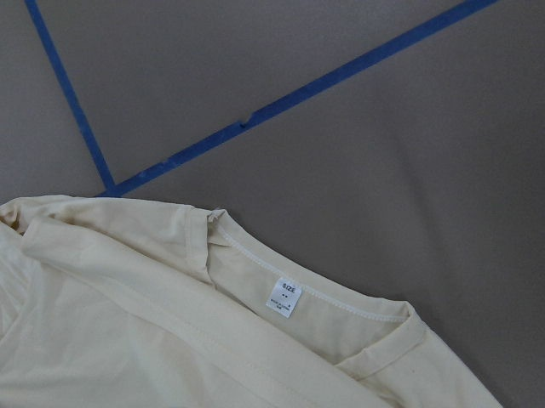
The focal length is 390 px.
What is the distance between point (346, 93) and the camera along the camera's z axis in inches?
11.12

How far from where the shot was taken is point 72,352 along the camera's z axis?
34.2 cm

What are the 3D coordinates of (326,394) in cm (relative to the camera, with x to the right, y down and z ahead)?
(3.8, 14.0, 28.5)

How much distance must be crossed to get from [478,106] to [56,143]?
0.333m

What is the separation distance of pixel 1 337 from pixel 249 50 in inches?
13.29

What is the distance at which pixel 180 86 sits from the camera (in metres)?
0.311

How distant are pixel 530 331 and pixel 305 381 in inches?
6.20

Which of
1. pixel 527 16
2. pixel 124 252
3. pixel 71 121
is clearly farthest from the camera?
pixel 71 121

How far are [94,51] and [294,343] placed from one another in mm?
287

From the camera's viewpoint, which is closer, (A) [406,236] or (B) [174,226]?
(A) [406,236]

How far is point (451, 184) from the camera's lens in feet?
0.885

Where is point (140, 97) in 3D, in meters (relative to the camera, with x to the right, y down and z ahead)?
(-0.108, -0.086, 0.319)

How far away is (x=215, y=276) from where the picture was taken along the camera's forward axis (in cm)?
31.0

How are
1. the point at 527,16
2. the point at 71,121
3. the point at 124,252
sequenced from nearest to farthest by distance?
the point at 527,16, the point at 124,252, the point at 71,121

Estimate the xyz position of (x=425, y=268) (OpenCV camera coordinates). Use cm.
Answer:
(10.7, 4.6, 27.6)

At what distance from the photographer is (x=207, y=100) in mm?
306

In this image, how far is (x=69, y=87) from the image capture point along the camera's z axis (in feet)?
1.100

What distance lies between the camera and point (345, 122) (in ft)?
0.930

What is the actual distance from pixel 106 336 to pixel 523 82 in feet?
1.210

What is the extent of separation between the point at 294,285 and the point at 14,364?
0.273 m

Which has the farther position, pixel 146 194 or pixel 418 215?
pixel 146 194

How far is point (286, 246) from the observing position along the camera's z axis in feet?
0.976
